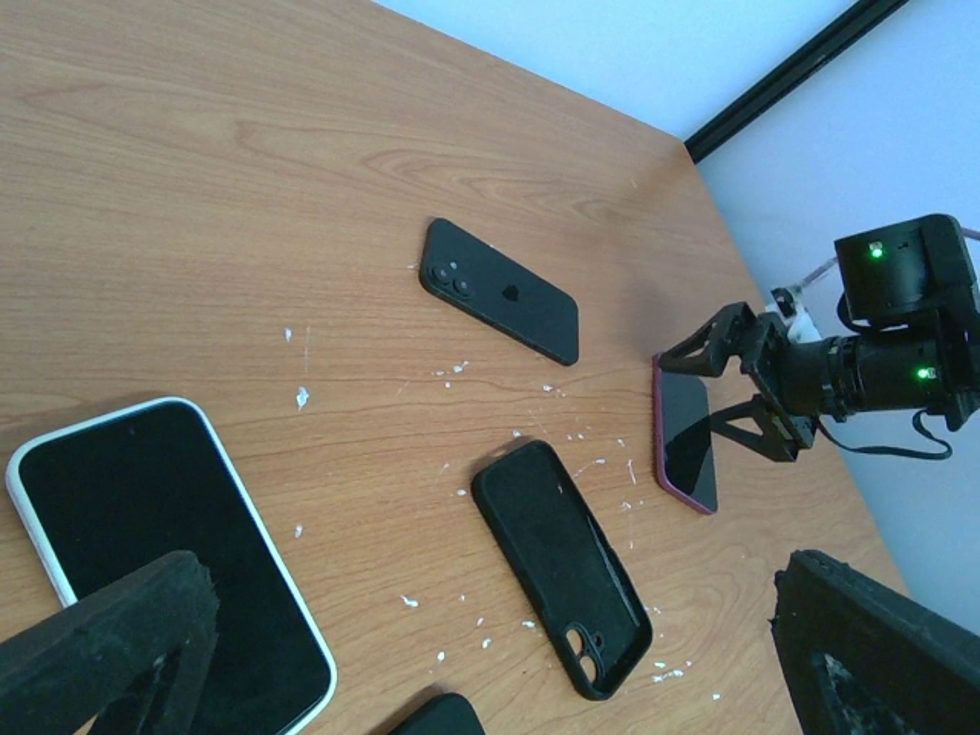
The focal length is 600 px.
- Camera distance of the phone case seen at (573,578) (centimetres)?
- 37.7 centimetres
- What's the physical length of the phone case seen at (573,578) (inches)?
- 6.1 inches
